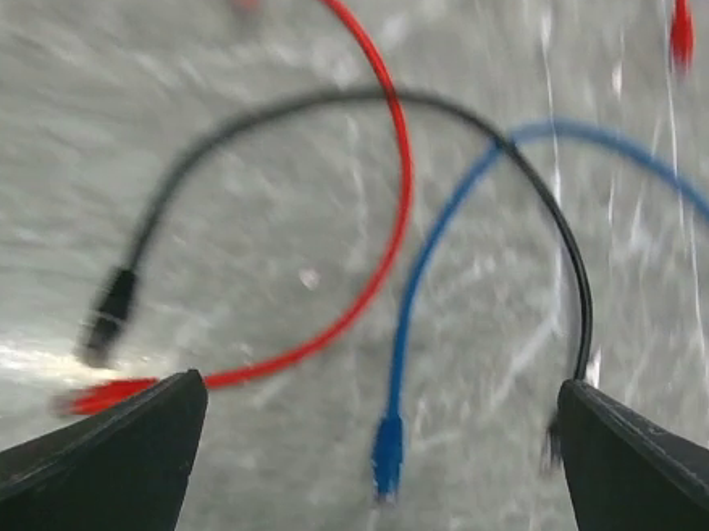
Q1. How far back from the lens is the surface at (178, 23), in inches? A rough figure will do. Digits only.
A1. 13

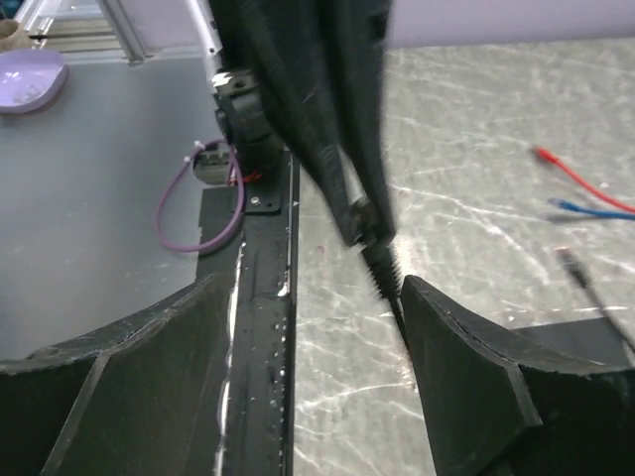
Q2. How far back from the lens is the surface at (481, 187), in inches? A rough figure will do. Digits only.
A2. 22

